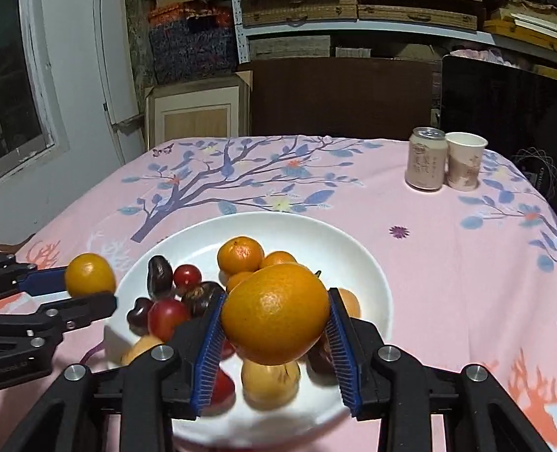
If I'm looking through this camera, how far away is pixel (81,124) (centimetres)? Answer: approx. 120.6 centimetres
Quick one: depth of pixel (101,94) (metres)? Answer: approx. 1.263 metres
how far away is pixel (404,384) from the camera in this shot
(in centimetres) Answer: approx. 6.4 centimetres
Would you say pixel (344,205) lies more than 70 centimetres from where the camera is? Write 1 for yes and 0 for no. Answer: 0
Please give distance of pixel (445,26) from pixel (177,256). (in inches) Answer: approx. 52.6 inches
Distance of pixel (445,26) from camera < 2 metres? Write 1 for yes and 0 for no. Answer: 1
